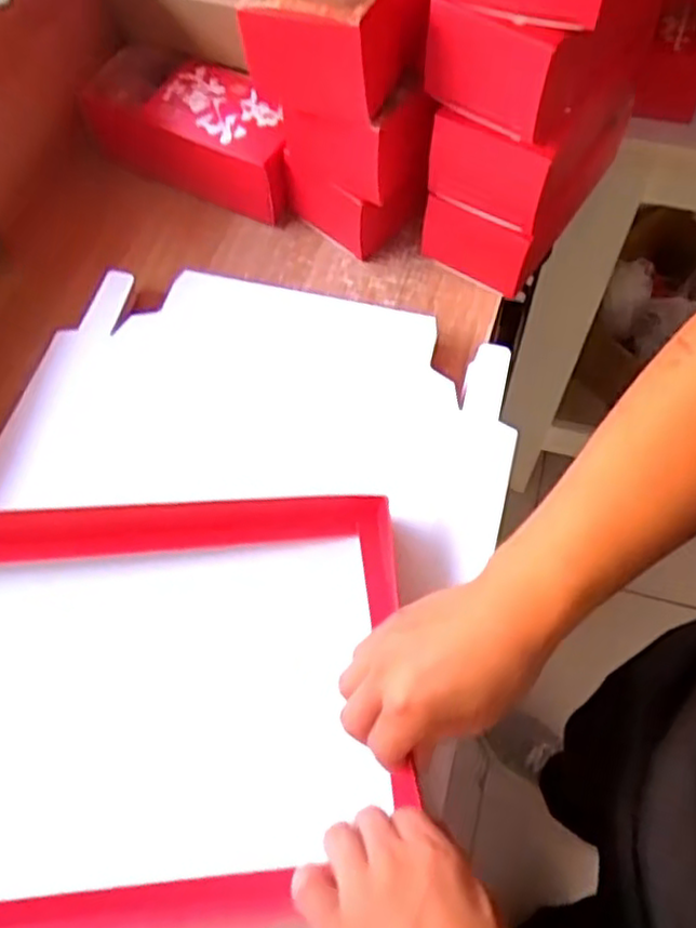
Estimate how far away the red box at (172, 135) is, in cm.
63.8
